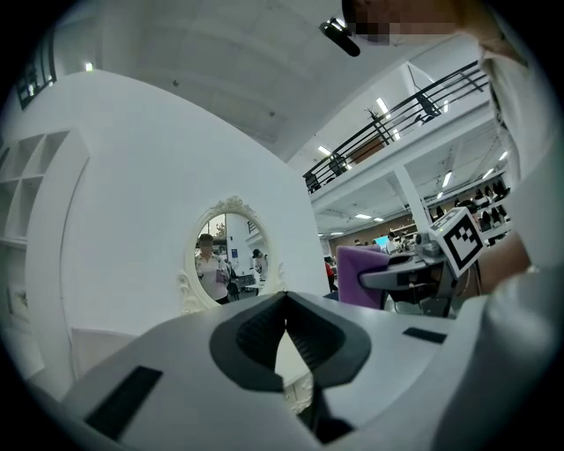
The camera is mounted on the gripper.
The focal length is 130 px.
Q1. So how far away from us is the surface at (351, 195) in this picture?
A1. Approximately 2.85 m.

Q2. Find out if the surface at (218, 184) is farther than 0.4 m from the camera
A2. Yep.

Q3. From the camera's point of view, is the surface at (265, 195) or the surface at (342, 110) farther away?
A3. The surface at (342, 110).

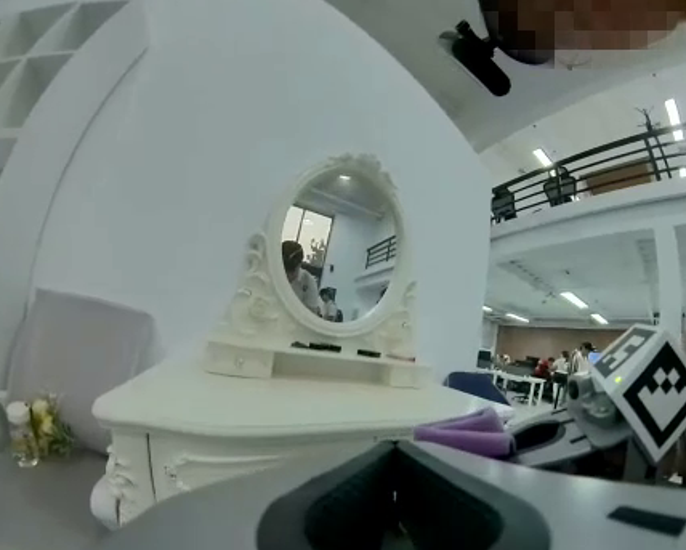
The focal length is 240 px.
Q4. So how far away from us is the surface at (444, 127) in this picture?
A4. Approximately 1.33 m.

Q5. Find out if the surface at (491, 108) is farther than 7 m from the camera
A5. Nope.

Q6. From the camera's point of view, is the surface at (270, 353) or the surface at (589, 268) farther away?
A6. The surface at (589, 268).

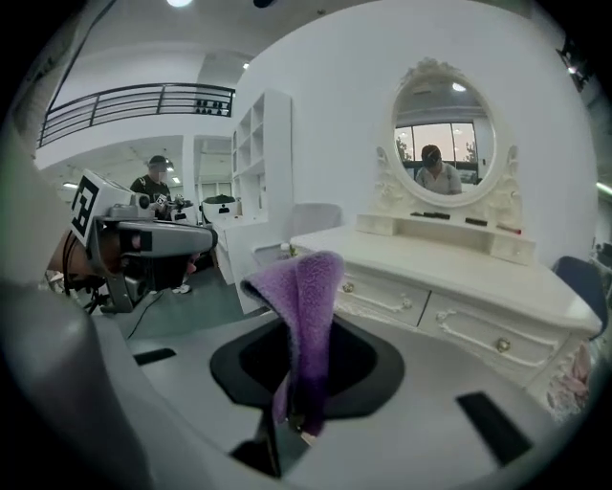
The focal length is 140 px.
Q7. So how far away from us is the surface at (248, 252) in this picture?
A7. Approximately 1.01 m.

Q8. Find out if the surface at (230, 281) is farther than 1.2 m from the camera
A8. Yep.

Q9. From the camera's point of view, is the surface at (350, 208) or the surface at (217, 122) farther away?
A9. The surface at (217, 122).

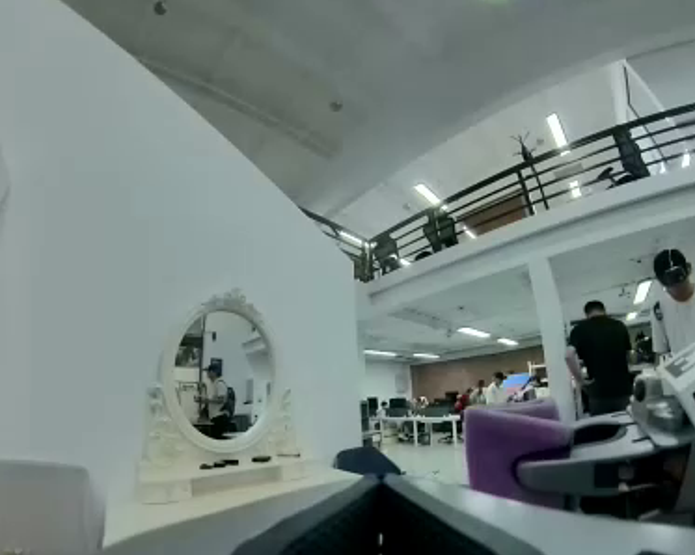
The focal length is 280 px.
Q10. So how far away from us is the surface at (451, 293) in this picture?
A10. Approximately 3.57 m.

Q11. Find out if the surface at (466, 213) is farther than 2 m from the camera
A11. Yep.

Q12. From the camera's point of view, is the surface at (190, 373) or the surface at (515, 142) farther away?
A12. The surface at (515, 142).

